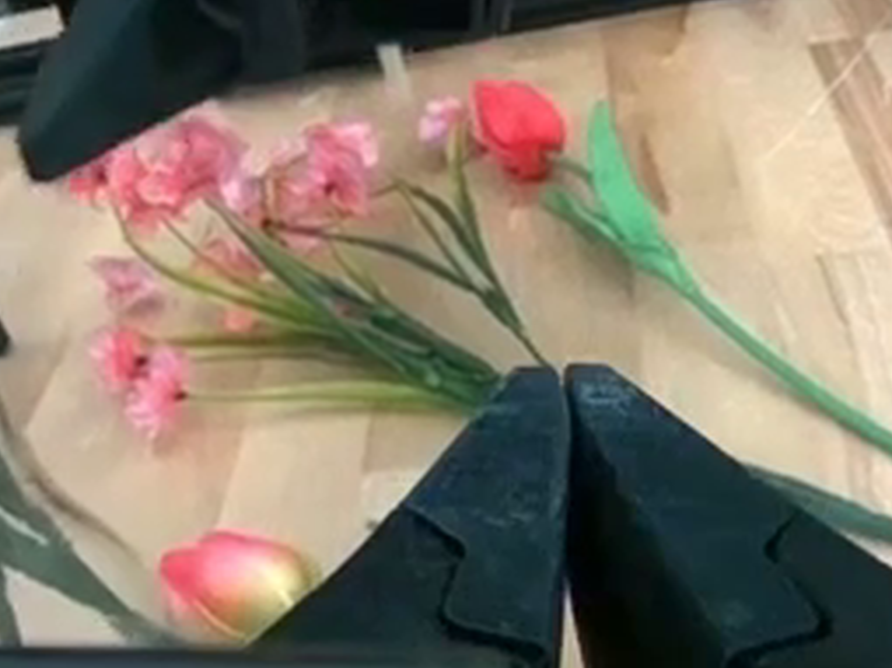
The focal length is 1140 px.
The red tulip at (519, 120) sits 48 cm from the camera.
To grasp the red tulip at (519, 120), the gripper must open about 4 cm.
